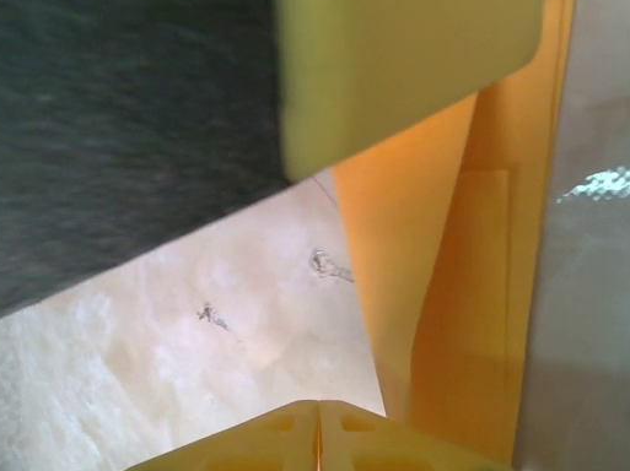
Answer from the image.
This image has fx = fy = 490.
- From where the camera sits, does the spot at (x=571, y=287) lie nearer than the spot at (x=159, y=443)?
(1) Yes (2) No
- 1
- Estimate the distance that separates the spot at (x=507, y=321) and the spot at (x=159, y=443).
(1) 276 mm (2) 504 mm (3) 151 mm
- 3
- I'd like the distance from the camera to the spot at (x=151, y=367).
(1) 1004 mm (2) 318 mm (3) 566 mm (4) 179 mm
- 4
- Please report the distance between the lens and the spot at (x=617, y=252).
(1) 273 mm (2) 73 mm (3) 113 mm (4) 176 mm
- 2
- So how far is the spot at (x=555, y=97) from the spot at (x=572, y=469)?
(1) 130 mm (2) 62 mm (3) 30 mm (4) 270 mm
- 2
